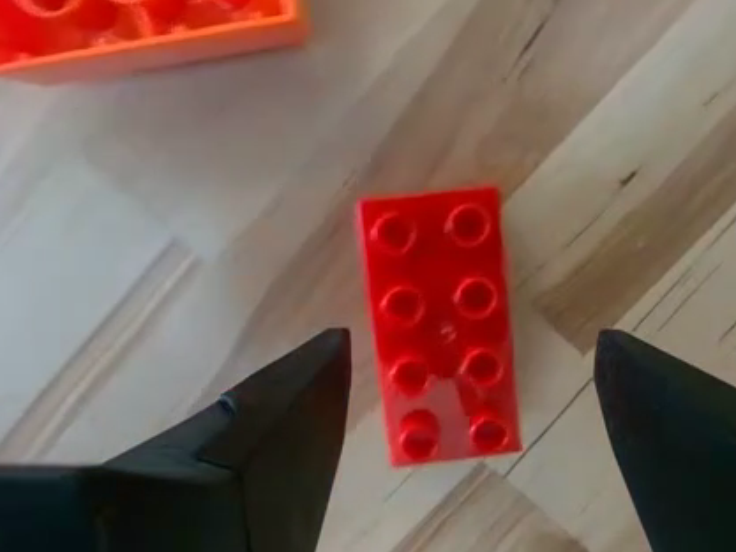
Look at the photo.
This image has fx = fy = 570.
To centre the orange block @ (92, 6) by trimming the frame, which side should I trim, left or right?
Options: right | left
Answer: right
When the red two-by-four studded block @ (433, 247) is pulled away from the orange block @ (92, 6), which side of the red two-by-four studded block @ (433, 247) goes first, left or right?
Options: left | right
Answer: right
